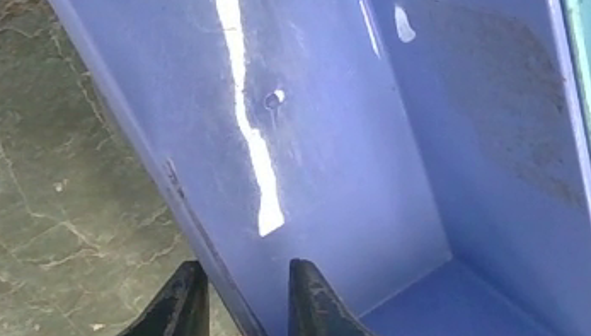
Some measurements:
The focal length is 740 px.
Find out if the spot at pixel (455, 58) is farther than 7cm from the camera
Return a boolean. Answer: True
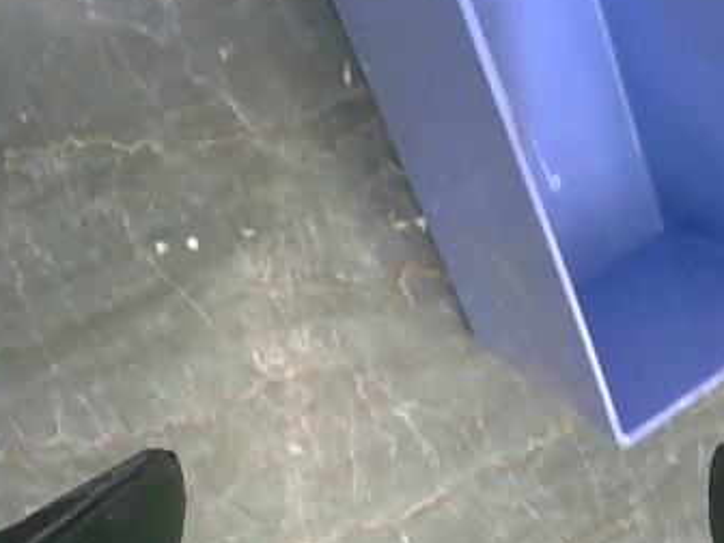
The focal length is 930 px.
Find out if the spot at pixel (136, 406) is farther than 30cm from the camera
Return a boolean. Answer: False
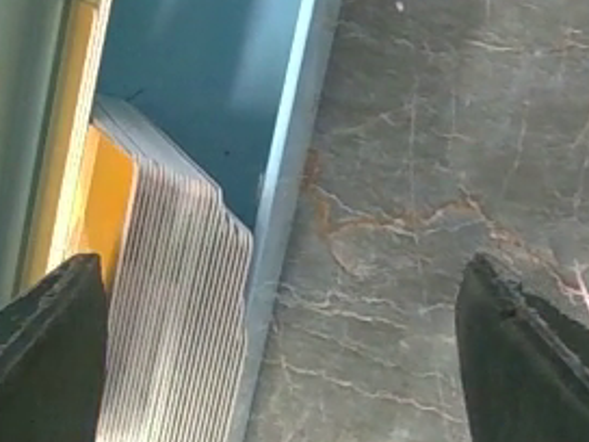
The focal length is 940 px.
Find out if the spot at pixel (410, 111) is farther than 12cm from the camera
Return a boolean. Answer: True
